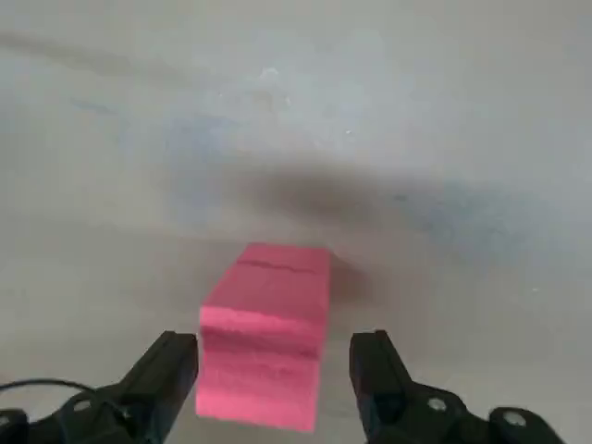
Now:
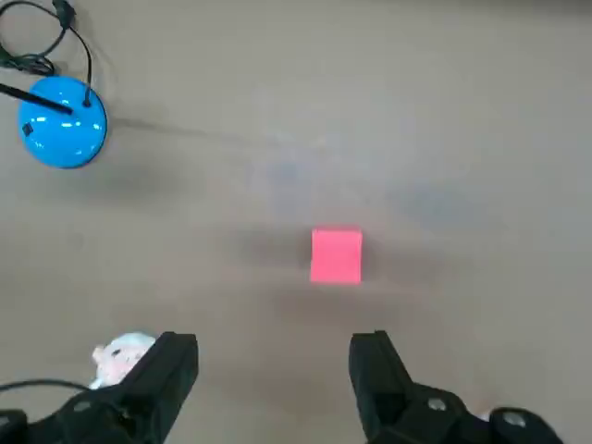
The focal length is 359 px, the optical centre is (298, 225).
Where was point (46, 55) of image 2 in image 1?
out of view
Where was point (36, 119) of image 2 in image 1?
out of view
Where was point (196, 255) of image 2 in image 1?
[31, 282]
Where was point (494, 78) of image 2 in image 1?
out of view
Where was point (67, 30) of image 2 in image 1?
out of view
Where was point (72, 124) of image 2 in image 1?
out of view
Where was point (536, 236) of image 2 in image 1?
out of view
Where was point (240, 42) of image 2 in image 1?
out of view
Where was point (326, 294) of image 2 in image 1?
hidden
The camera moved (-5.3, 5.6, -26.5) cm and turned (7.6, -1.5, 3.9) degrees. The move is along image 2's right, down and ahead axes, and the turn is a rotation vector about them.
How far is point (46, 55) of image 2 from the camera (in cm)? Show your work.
Same point in image 1: out of view, so can't triangulate
Depth by eye ≈ 54.9 cm
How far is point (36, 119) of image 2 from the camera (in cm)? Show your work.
Same point in image 1: out of view, so can't triangulate
Depth by eye ≈ 53.9 cm
